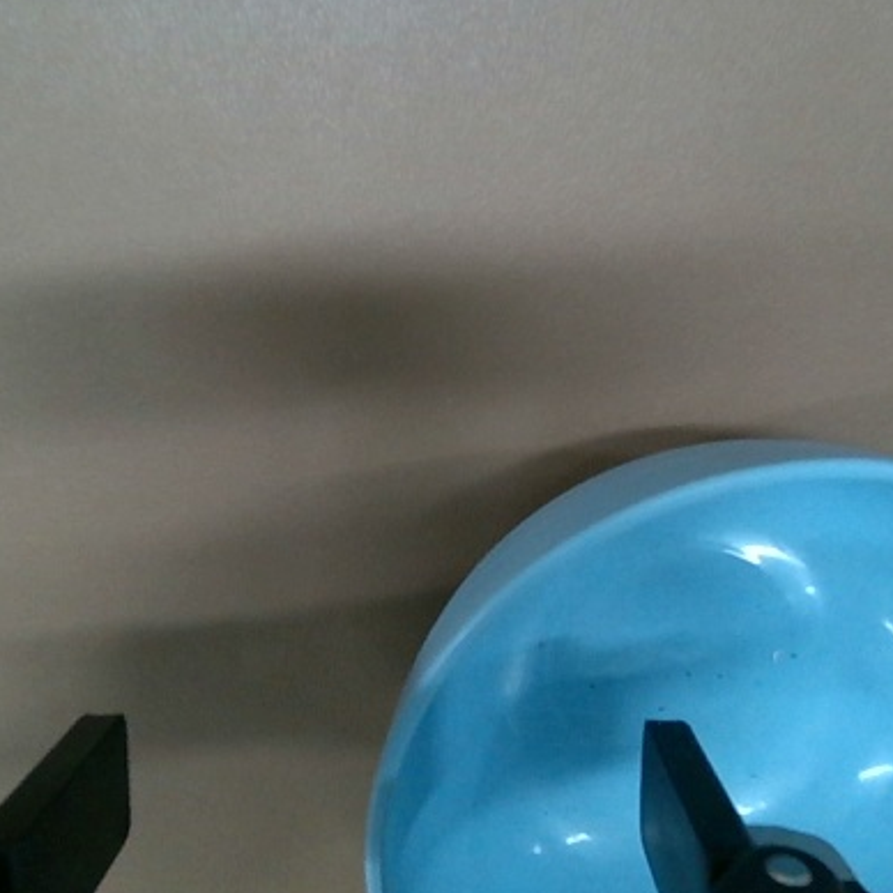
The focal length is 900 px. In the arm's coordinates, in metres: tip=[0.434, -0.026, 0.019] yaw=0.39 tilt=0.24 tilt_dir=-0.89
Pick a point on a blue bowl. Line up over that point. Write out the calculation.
Blue bowl: pixel (783, 673)
Spot straight below the gripper: (388, 740)
Error right in the image ≈ 0.083 m
Error up in the image ≈ -0.004 m
Image right, in the arm's axes = (cos(yaw), sin(yaw)) = (cos(0.39), sin(0.39)) = (0.925, 0.380)
Image up, in the arm's axes = (-sin(yaw), cos(yaw)) = (-0.380, 0.925)
Move = error right * image right + error up * image up = 0.083 * (0.925, 0.380) + (-0.004) * (-0.380, 0.925) = (0.078, 0.028) m
Target = tip + move = (0.434, -0.026) + (0.078, 0.028) = (0.512, 0.002) m
Distance to move = sqrt(0.078^2 + 0.028^2) = 0.083 m
Lined up before the move (within 0.02 m)? 0.083 >= 0.02, so no
